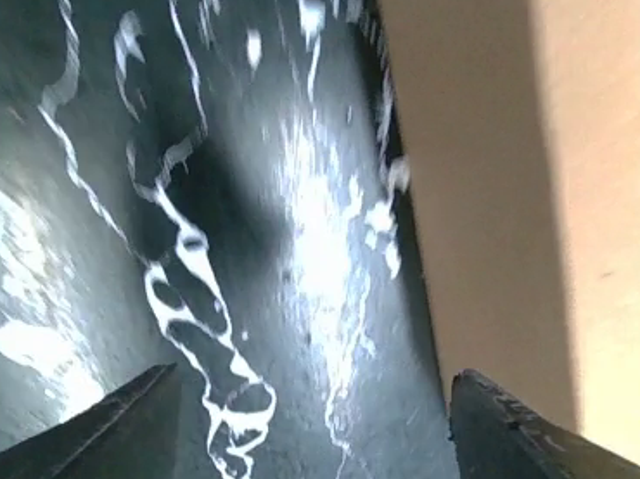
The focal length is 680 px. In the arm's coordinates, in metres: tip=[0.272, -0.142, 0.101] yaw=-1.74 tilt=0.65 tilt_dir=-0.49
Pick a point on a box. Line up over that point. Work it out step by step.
Box: pixel (568, 18)
Going straight down, the gripper lands at: (255, 282)
Error right in the picture ≈ 0.054 m
Error up in the picture ≈ 0.077 m
Picture right, in the arm's axes = (cos(yaw), sin(yaw)) = (cos(-1.74), sin(-1.74)) = (-0.168, -0.986)
Picture up, in the arm's axes = (-sin(yaw), cos(yaw)) = (0.986, -0.168)
Move = error right * picture right + error up * picture up = 0.054 * (-0.168, -0.986) + 0.077 * (0.986, -0.168) = (0.067, -0.066) m
New position = tip + move = (0.272, -0.142) + (0.067, -0.066) = (0.339, -0.208) m
Distance to move = sqrt(0.067^2 + (-0.066)^2) = 0.094 m
Already lined up (within 0.02 m)? 0.094 >= 0.02, so no
